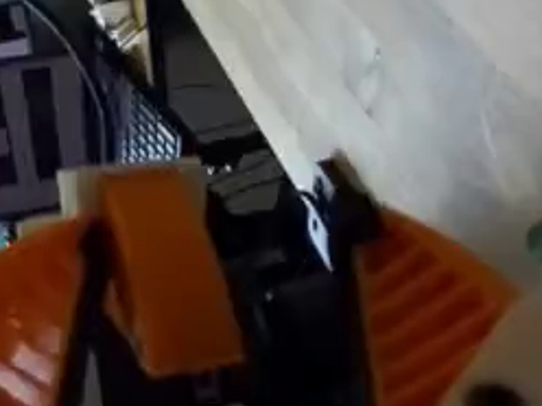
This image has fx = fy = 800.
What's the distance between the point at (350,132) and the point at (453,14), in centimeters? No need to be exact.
Approx. 13 cm
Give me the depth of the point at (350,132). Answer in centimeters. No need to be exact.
Approx. 48 cm
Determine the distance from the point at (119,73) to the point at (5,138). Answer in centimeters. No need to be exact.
Approx. 20 cm
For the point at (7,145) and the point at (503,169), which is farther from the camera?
The point at (7,145)
